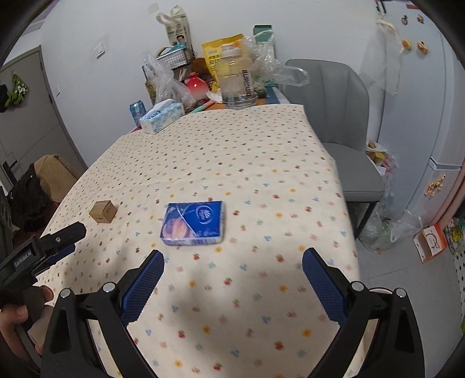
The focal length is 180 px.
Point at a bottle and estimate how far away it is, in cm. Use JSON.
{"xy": [233, 67], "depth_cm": 43.6}
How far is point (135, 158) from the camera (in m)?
0.411
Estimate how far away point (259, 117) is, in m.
0.443
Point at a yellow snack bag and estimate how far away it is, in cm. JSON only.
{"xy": [212, 49], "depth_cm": 57.4}
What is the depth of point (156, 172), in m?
0.336
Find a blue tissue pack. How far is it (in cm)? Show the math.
Pixel: (191, 223)
Endpoints: (191, 202), (192, 245)
Size in pixels = sqrt((192 - 191)^2 + (245 - 202)^2) = 43 px
Real size ≈ 5.2 cm
Distance from the camera = focal length * real size / size in pixels = 180 * 5.2 / 43 = 21.8 cm
